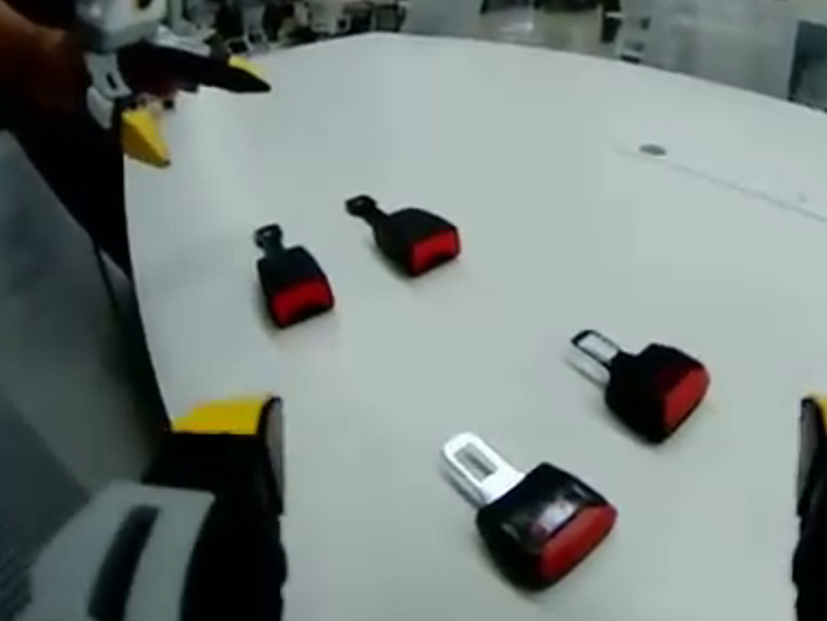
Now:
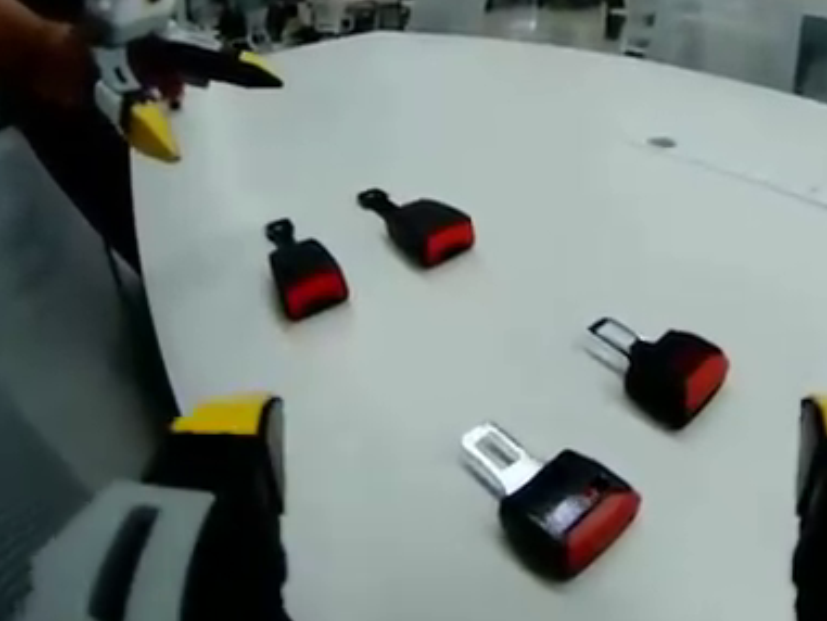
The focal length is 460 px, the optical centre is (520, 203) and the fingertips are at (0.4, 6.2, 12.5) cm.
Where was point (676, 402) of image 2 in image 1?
[655, 417]
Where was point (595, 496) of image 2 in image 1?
[571, 508]
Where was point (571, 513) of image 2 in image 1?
[548, 525]
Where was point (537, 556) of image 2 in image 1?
[513, 566]
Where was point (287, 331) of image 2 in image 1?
[274, 337]
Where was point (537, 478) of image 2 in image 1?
[514, 490]
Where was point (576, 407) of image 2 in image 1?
[557, 419]
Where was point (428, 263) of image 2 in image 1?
[414, 272]
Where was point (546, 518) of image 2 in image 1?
[522, 529]
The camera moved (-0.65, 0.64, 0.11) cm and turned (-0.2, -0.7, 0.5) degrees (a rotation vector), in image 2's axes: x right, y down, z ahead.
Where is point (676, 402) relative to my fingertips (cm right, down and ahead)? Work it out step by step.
Match in image 1: (655, 417)
Lens distortion: too large to triangulate
Depth by eye: about 21.2 cm
Right of the camera: about 8.0 cm
Down from the camera: about 10.3 cm
Offset = (right, down, depth) - fingertips = (8.0, 10.3, 21.2) - (0.4, 6.2, 12.5) = (7.6, 4.1, 8.7) cm
Between the fingers? no
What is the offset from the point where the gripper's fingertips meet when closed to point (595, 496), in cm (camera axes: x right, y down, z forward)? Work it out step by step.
Match in image 1: (571, 508)
Lens distortion: too large to triangulate
Depth by eye: about 15.8 cm
Right of the camera: about 3.1 cm
Down from the camera: about 11.9 cm
Offset = (right, down, depth) - fingertips = (3.1, 11.9, 15.8) - (0.4, 6.2, 12.5) = (2.7, 5.7, 3.3) cm
Between the fingers? no
